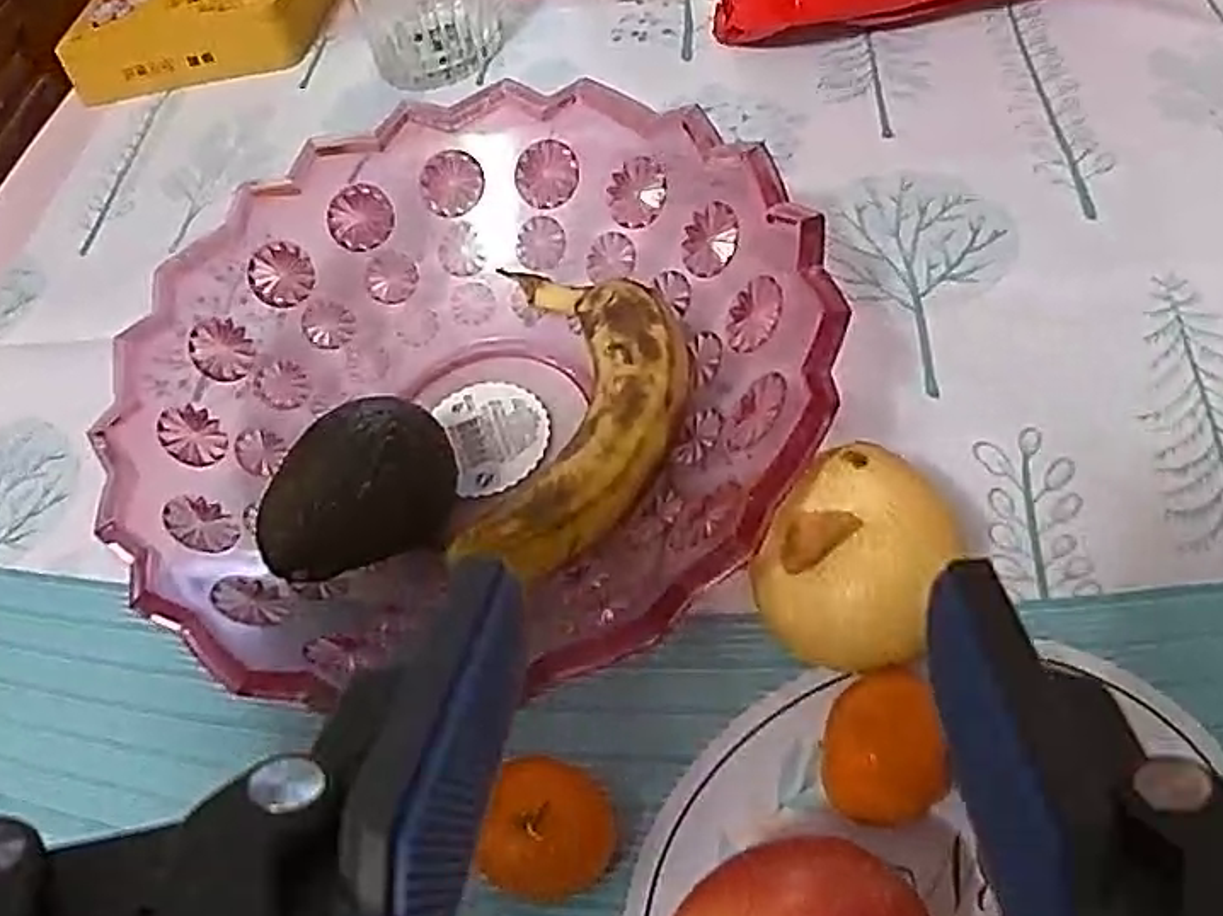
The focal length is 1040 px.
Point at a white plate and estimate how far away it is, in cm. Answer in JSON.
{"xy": [706, 777], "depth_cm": 30.9}
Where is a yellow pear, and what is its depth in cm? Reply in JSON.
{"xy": [859, 547], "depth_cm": 29.8}
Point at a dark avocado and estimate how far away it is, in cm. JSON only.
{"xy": [356, 487], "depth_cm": 32.4}
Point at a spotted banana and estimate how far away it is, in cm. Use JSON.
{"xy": [612, 411], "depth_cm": 35.4}
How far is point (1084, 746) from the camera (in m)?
0.080
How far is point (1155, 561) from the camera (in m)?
0.341
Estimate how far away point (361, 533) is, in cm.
32.2
